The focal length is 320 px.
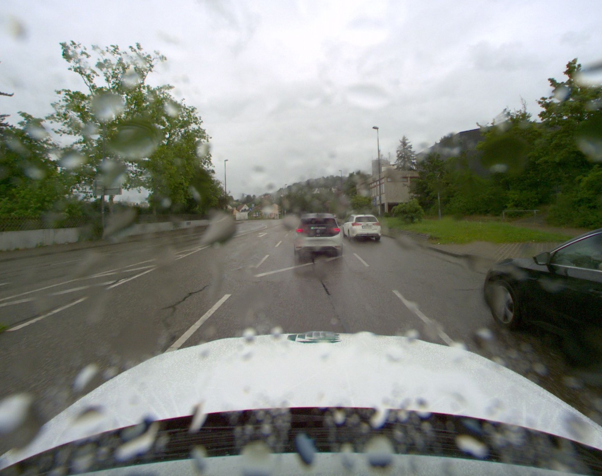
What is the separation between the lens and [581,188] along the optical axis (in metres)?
18.7

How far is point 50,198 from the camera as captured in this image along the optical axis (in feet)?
63.7

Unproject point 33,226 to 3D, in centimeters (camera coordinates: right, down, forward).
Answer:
(-1409, -63, 1733)

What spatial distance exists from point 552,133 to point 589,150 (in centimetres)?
232

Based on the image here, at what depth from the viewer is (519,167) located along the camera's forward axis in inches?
1021

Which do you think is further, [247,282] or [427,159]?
[427,159]

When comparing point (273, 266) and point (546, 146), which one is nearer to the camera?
point (273, 266)

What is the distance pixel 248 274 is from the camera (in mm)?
8405

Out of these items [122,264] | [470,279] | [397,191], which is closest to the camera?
[470,279]

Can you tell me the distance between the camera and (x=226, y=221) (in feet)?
178

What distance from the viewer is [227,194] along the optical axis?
52.1m

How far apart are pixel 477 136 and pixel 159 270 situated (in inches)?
1570

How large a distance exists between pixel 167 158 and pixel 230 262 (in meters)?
17.6

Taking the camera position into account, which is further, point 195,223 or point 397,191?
point 397,191

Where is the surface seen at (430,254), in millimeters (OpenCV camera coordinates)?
(4734, 550, 11734)

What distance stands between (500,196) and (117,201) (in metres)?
35.2

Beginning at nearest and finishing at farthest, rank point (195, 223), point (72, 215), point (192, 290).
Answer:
point (192, 290) < point (72, 215) < point (195, 223)

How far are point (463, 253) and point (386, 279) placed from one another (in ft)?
16.5

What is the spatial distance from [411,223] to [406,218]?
517 millimetres

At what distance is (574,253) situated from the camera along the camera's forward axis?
320 cm

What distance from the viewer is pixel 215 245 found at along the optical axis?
16249mm

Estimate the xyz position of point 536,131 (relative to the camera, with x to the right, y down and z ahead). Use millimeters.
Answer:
(18854, -8411, 24655)

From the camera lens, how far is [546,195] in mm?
25683
